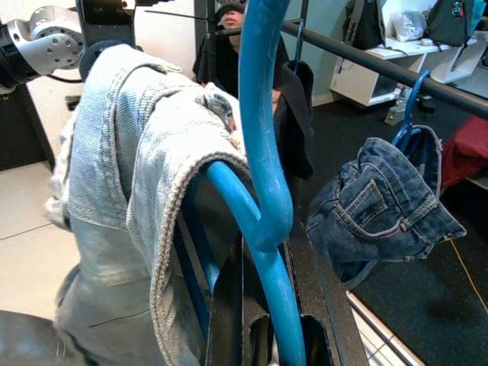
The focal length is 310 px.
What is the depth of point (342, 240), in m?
0.424
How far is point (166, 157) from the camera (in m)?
0.100
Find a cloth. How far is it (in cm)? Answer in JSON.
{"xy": [380, 211], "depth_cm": 39.5}
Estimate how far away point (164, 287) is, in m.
0.106
